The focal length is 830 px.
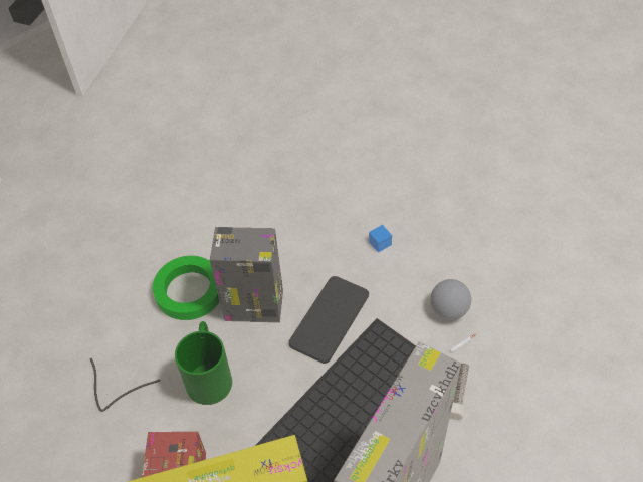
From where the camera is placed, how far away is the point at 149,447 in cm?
116.6

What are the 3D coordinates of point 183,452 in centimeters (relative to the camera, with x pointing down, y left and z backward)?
(29.2, 19.1, -116.0)

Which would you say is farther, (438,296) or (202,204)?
(202,204)

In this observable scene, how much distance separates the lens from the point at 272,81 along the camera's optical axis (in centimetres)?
171.2

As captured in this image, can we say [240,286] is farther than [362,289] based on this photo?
No

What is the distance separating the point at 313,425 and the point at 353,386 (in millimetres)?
86

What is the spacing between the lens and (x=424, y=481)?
3.740 feet

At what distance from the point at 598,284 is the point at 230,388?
635 millimetres

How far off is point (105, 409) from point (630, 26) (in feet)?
4.357

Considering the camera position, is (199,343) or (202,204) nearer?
(199,343)

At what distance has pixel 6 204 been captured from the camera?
1.541 meters

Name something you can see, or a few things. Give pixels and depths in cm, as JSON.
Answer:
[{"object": "keyboard", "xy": [344, 401], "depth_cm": 126.5}, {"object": "mug", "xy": [201, 358], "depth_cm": 131.1}, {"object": "ball", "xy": [450, 299], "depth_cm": 131.4}]

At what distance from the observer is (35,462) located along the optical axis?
124.4 cm

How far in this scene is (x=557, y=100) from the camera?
65.16 inches

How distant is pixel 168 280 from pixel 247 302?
0.557ft

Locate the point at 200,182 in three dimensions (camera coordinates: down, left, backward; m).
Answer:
(-0.109, 0.225, -1.557)

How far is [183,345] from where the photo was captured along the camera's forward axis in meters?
1.252

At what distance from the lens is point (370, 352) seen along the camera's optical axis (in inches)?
51.68
